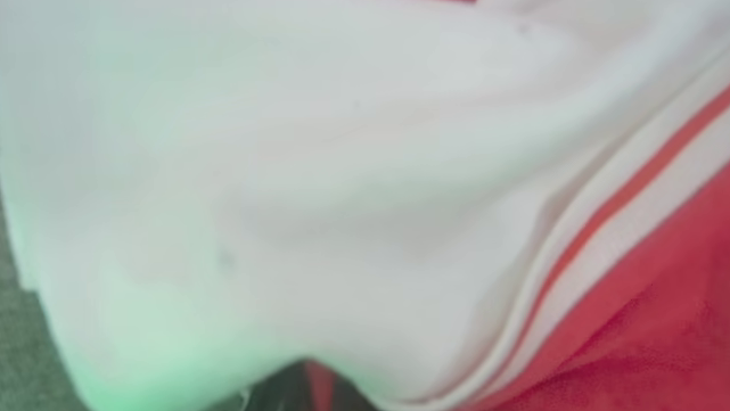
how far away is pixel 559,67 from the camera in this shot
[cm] The depth is 8.5 centimeters.
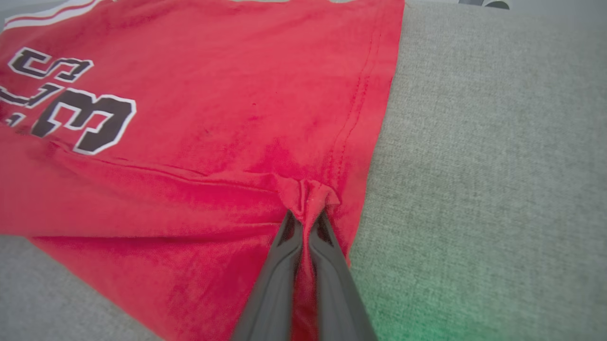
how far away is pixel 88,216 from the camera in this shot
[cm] The depth is 11.9 centimeters.
